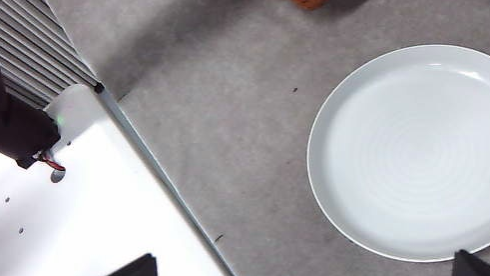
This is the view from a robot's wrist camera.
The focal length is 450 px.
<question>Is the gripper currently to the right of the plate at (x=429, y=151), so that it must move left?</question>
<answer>No.</answer>
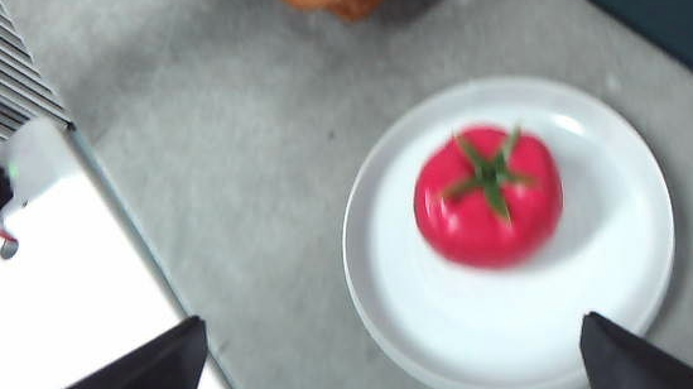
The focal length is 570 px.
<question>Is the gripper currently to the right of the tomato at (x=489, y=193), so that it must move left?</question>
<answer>No.</answer>
